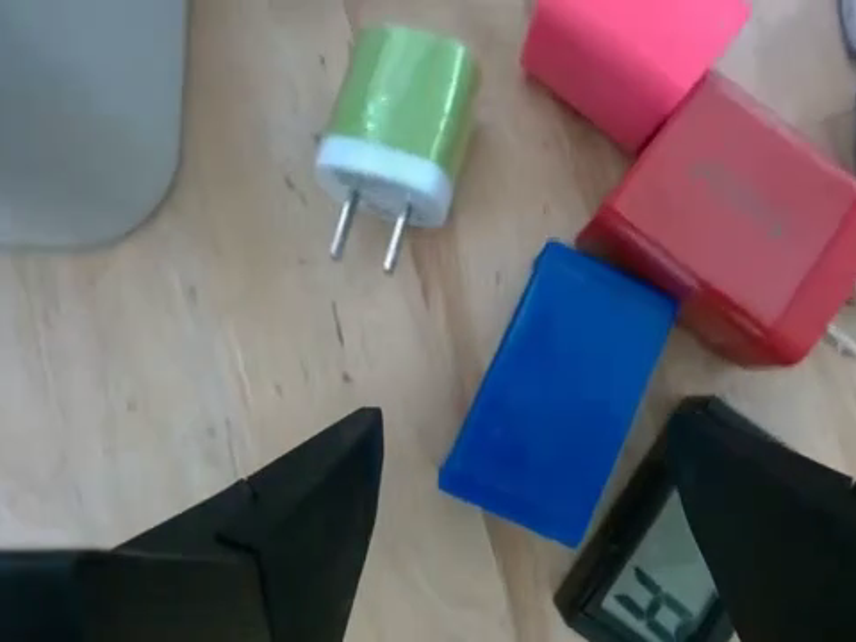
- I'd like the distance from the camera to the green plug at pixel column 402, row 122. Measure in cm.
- 12.1 centimetres
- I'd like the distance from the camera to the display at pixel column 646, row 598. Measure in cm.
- 12.9 centimetres
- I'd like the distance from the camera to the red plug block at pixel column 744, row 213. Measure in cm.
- 12.6 centimetres
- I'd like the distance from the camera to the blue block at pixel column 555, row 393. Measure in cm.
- 13.1 centimetres
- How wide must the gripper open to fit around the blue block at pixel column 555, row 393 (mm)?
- 34 millimetres
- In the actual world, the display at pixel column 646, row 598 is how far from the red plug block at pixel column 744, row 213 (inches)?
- 3.5 inches
